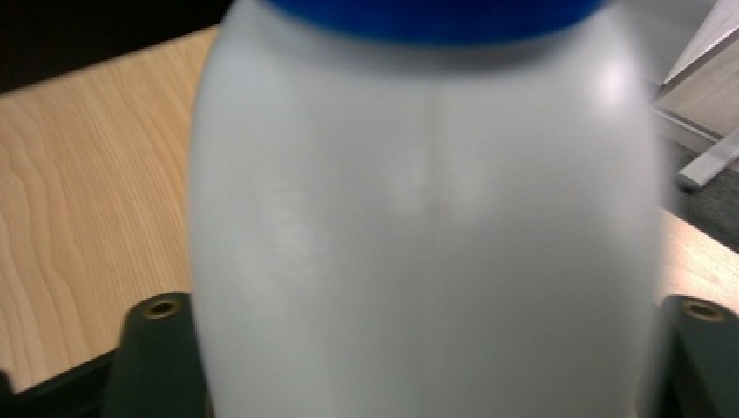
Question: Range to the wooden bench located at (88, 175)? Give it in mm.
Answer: About 315 mm.

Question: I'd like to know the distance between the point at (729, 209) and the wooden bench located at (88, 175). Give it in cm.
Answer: About 136.7 cm.

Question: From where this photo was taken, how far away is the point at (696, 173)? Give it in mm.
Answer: About 1022 mm.

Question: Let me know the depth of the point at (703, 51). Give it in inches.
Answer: About 48.2 in.

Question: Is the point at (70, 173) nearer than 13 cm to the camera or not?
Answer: No.

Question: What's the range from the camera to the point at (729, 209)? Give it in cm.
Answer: About 99.3 cm.

